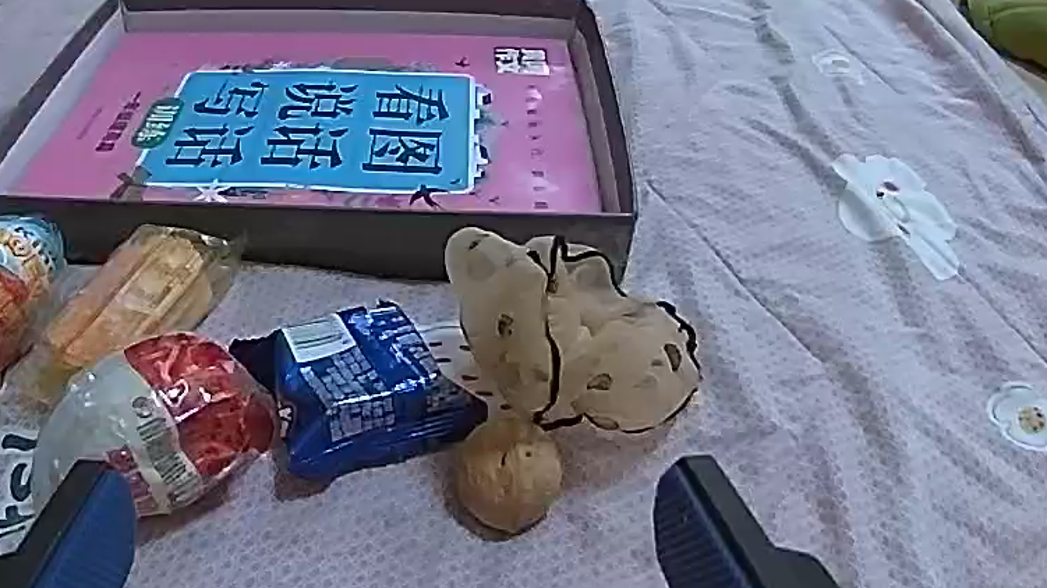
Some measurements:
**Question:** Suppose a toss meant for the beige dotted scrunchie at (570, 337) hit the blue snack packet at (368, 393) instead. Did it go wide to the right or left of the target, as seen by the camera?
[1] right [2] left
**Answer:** [2]

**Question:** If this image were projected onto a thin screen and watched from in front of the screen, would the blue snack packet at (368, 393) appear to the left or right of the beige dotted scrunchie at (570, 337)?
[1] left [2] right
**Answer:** [1]

